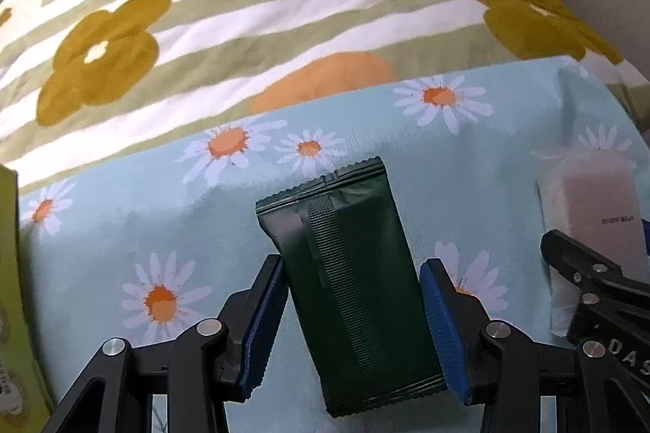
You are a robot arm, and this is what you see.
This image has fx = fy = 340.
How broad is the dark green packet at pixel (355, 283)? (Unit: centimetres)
Maybe 4.5 centimetres.
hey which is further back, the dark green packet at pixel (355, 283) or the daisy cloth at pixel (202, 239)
The daisy cloth.
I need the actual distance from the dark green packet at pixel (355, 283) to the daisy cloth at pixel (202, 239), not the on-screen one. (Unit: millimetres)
Around 90 millimetres.
